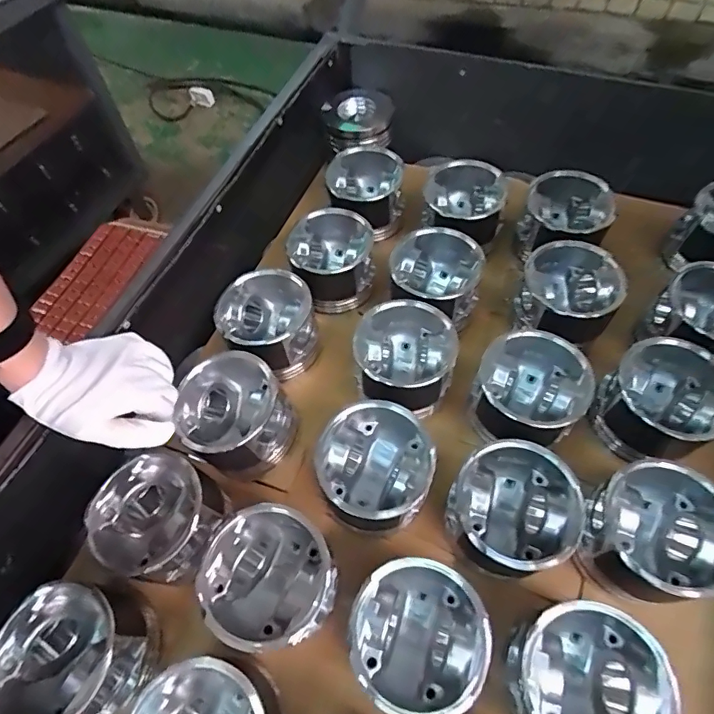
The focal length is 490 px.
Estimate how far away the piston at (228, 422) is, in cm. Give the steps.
Edge pixels: (238, 350), (238, 478)
True size ≈ 13.9 cm
Apparent size = 478 − 350 = 128 px
Distance from the camera = focal length × true size ÷ apparent size = 490 × 13.9 ÷ 128 = 53.2 cm
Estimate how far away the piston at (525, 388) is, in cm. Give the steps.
Edge pixels: (471, 390), (595, 390)
True size ≈ 13.4 cm
Apparent size = 595 − 471 = 124 px
Distance from the camera = focal length × true size ÷ apparent size = 490 × 13.4 ÷ 124 = 53.0 cm
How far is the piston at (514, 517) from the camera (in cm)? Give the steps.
Edge pixels: (444, 514), (586, 514)
True size ≈ 13.7 cm
Apparent size = 586 − 444 = 142 px
Distance from the camera = focal length × true size ÷ apparent size = 490 × 13.7 ÷ 142 = 47.3 cm
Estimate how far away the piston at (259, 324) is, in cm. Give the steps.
Edge pixels: (281, 269), (281, 380)
True size ≈ 13.7 cm
Apparent size = 380 − 269 = 111 px
Distance from the camera = focal length × true size ÷ apparent size = 490 × 13.7 ÷ 111 = 60.5 cm
